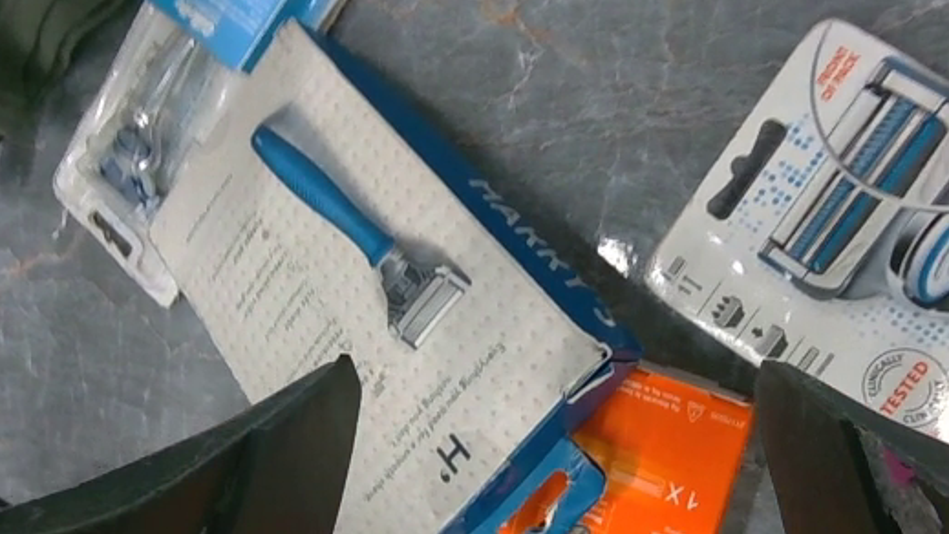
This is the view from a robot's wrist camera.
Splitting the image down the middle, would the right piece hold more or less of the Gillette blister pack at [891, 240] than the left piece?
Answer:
more
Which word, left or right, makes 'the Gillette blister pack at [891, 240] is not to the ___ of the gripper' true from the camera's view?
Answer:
left
